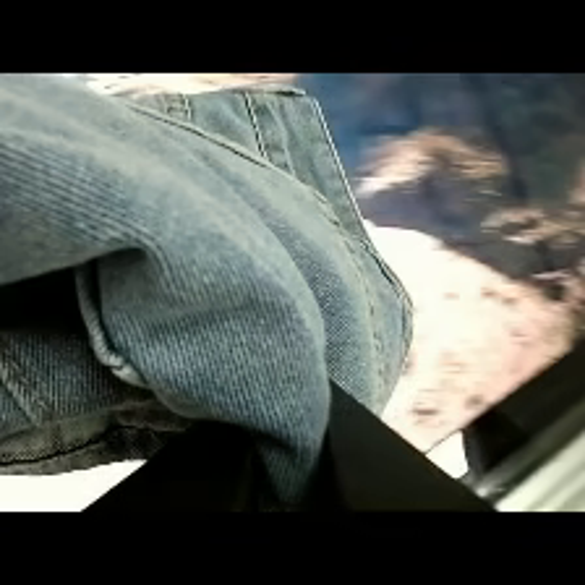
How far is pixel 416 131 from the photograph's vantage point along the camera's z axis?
417mm

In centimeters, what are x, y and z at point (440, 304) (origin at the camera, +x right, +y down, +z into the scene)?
(11.4, 0.1, 42.8)

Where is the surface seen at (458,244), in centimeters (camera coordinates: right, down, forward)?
(12.8, -4.0, 43.2)

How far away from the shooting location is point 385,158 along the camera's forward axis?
41.0 centimetres

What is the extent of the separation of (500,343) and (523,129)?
15.4cm

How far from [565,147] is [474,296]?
5.27 inches

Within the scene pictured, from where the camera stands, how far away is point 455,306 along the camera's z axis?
1.419 ft

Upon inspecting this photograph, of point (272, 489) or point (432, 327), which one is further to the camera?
point (432, 327)

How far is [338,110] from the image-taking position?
39.8 cm

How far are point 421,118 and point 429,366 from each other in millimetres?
167

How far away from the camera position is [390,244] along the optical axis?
1.356 feet

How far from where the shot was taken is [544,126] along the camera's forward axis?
45.3 cm

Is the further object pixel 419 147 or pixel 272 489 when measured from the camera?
pixel 419 147

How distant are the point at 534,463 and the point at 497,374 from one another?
76 millimetres

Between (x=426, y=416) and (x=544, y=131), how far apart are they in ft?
0.729

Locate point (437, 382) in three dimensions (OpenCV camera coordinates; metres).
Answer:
(0.113, 0.055, 0.429)

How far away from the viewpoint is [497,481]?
0.450m

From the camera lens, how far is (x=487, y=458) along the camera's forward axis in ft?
1.464

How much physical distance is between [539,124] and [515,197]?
0.187 ft

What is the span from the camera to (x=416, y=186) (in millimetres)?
419
